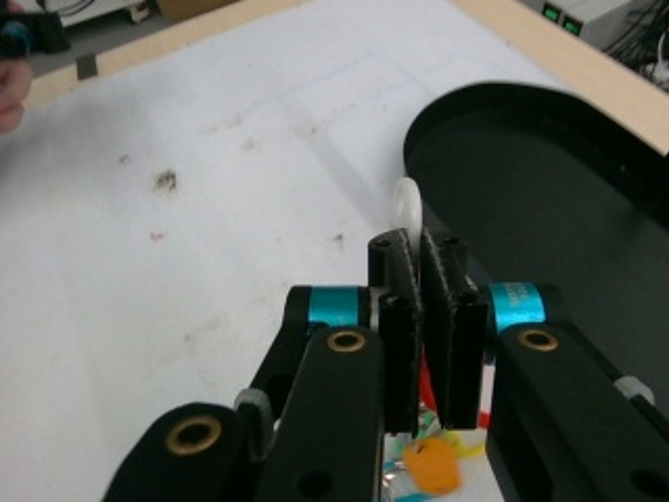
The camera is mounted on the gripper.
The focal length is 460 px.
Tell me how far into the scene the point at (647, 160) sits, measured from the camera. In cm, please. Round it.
It's 30 centimeters away.

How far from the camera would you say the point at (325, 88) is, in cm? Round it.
42 centimeters from the camera.

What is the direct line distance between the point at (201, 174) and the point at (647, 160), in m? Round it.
Best guess: 0.33 meters.

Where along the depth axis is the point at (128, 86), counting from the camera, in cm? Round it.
I'd say 46 centimeters.

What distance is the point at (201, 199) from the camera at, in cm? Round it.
Close to 36 centimeters.

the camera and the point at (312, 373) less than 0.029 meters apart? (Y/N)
N

